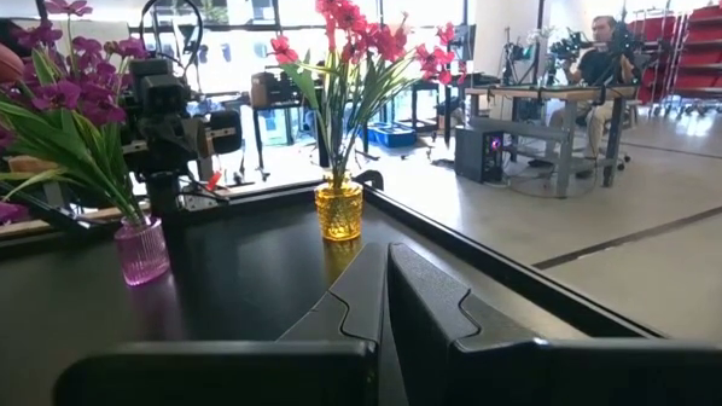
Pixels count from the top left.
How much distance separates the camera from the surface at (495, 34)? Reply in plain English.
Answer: The estimated depth of the surface at (495, 34) from the camera is 16.0 feet.
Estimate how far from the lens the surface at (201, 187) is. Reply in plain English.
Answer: Looking through the camera, the surface at (201, 187) is about 2.4 feet away.
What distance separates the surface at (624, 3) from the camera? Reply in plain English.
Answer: The z-distance from the camera to the surface at (624, 3) is 11.6 feet.
